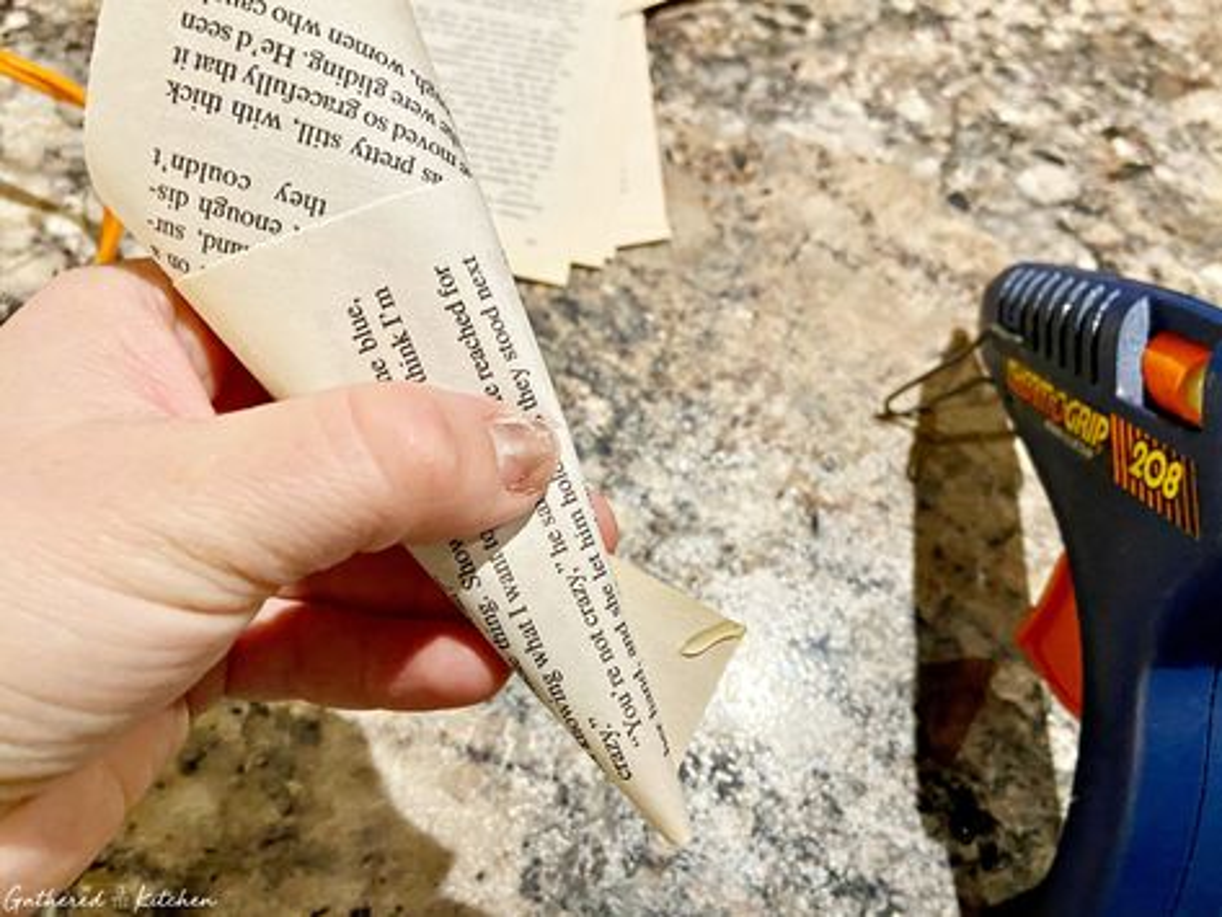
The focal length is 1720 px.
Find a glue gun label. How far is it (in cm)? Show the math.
Location: (1125, 445)
Edges: (1006, 365), (1200, 512)
Size in the image = sqrt((1200 - 1006)^2 + (512 - 365)^2) = 243 px
Real size ≈ 4.6 cm
Depth = focal length * real size / size in the image = 1720 * 4.6 / 243 = 32.6 cm
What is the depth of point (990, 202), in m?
0.432
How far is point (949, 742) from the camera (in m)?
0.365
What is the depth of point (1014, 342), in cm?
37.4
